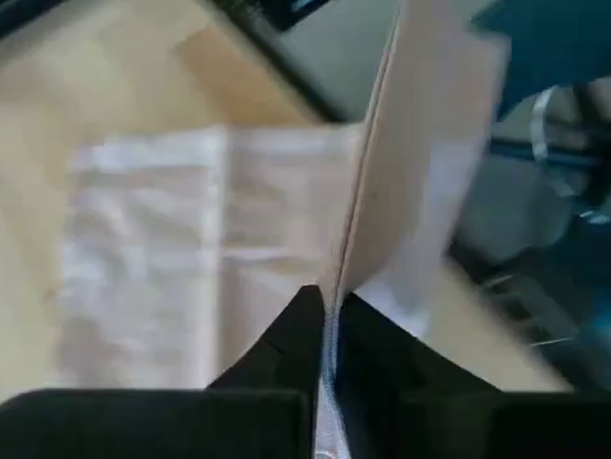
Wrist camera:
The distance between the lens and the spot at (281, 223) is 29.0 centimetres.
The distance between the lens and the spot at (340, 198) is 29.4 centimetres.
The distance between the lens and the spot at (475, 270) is 26.8 centimetres.
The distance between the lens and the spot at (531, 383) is 25.2 centimetres.
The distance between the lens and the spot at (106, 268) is 28.4 centimetres.
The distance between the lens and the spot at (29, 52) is 34.9 centimetres.
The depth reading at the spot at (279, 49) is 33.6 centimetres.
